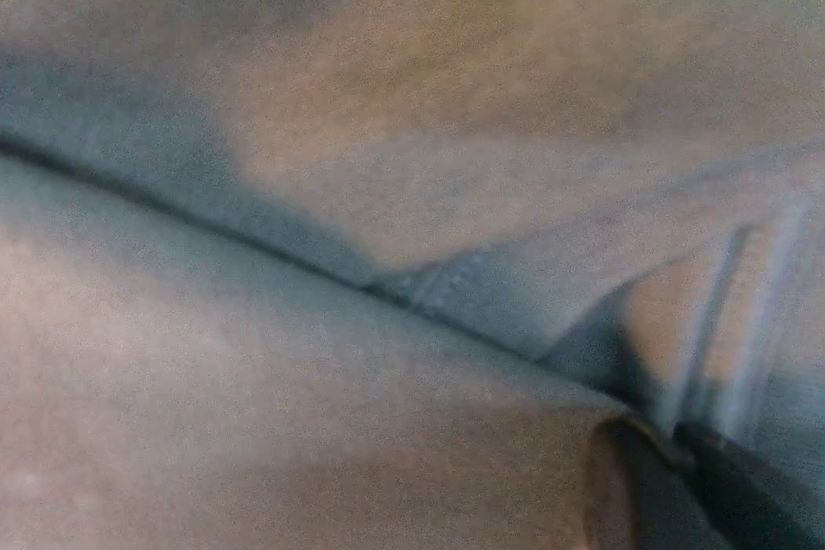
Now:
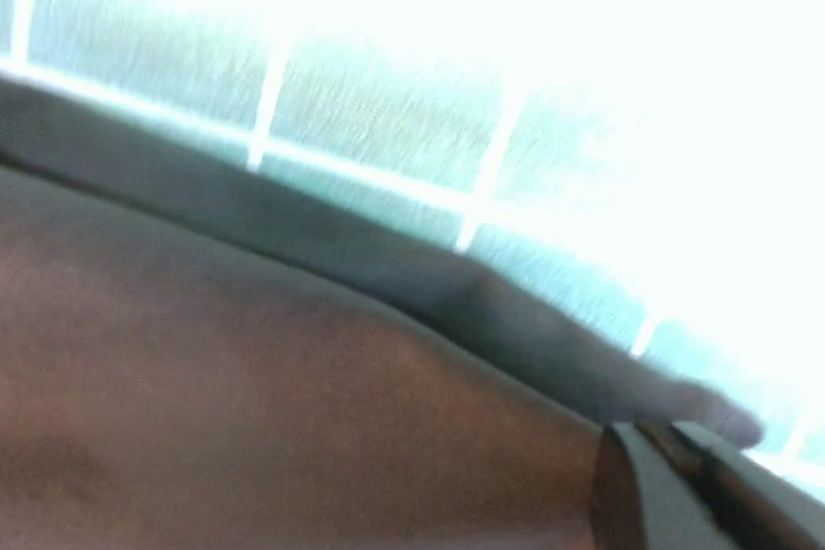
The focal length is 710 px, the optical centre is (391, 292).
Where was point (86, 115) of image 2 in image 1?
out of view
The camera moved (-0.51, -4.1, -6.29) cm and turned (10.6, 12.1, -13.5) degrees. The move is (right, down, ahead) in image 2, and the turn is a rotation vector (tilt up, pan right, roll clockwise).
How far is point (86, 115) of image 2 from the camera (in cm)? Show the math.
In image 1: out of view, so can't triangulate
Estimated depth ≈ 13.8 cm
